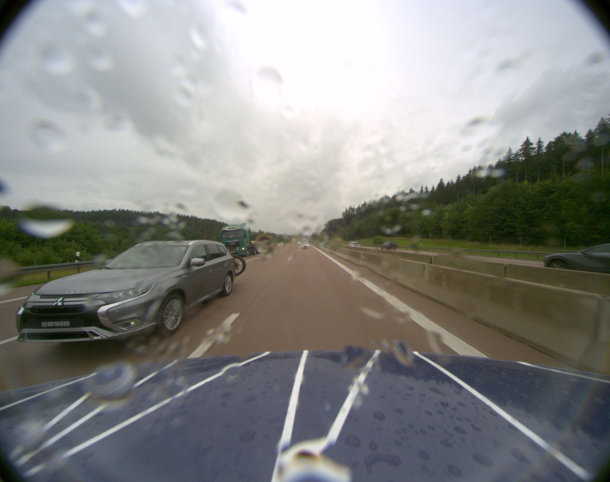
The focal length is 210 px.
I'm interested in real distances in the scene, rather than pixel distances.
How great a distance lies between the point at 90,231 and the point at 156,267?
122 feet

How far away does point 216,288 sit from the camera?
18.3 feet

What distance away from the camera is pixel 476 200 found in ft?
161

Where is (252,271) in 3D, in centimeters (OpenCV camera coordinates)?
(-316, 163, 1269)

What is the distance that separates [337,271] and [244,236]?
14.7 metres

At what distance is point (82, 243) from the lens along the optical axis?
1142 inches

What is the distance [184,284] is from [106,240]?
40.9 metres

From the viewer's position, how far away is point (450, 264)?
26.7 ft

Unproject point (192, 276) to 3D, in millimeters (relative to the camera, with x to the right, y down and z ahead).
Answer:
(-2424, 704, 4566)

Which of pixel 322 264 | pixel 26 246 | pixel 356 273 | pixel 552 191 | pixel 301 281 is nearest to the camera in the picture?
pixel 301 281

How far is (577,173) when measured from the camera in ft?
101

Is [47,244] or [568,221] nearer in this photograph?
[47,244]

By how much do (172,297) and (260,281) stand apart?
222 inches

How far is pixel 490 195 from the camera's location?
39901 millimetres

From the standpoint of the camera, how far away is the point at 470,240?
45.0 m

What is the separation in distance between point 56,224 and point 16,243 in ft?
22.7

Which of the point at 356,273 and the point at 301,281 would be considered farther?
the point at 356,273

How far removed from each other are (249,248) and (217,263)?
63.1 feet

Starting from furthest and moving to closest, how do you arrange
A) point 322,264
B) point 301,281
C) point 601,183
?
point 601,183 → point 322,264 → point 301,281

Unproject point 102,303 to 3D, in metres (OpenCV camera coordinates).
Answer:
(-2.93, 0.86, 3.07)

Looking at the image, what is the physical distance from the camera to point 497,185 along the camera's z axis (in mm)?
48068

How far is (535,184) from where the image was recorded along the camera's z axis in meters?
33.8

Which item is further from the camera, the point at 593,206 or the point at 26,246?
the point at 593,206
